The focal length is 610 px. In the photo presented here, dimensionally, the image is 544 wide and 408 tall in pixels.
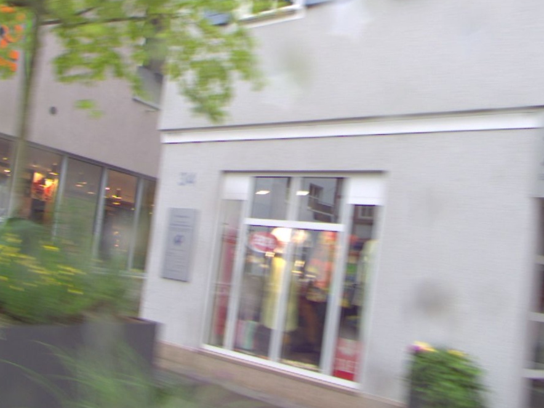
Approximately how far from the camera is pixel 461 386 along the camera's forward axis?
4.77 metres

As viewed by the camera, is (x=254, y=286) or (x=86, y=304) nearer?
(x=86, y=304)

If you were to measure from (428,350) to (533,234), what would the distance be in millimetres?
1332

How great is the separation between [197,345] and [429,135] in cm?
370

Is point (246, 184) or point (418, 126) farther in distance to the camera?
point (246, 184)

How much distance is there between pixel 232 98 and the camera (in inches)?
209

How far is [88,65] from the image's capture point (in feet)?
12.5

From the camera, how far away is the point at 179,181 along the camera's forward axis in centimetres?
814

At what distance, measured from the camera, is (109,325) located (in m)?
3.86

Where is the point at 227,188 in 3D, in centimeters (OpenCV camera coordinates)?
(-56, -18, 767)

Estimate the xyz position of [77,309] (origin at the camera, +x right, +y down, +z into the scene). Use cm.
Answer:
(-114, 59, 350)

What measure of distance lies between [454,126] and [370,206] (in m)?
1.08

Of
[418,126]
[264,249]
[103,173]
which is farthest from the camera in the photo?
[103,173]

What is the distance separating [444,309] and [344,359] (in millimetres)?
1325

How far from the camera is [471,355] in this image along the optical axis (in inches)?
209

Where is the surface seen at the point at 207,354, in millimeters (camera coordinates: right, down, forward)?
(-792, 1760, 7269)

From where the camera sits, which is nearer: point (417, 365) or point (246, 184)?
point (417, 365)

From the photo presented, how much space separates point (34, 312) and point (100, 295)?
45 centimetres

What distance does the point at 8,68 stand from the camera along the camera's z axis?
16.4ft

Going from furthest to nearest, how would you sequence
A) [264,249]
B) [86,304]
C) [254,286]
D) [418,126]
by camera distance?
[254,286]
[264,249]
[418,126]
[86,304]

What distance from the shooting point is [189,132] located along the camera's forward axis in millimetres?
8129

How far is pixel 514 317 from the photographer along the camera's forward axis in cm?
517

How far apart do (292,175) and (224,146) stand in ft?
3.71
